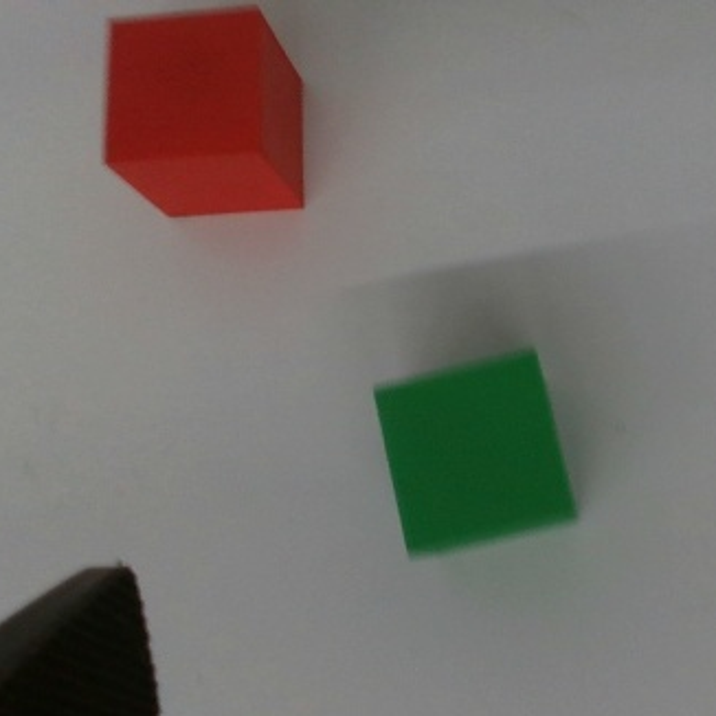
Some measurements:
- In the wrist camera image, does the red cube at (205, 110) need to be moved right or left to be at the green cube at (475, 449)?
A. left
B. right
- B
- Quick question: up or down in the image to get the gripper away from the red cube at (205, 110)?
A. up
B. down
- B
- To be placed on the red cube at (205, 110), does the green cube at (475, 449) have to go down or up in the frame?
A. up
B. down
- A
